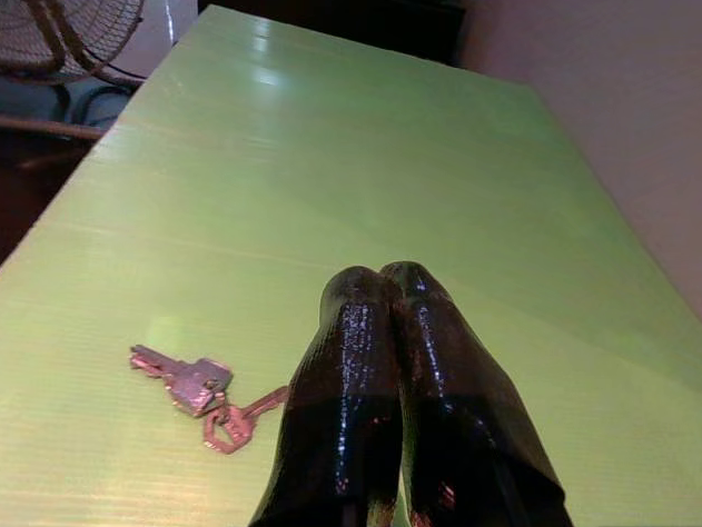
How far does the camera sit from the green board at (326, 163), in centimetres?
39.0
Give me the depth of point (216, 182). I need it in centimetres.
33.3
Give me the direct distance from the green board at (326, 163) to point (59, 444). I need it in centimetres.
28.1
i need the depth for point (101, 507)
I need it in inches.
6.7
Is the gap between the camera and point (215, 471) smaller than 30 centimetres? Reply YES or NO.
YES.
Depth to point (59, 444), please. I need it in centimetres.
18.1
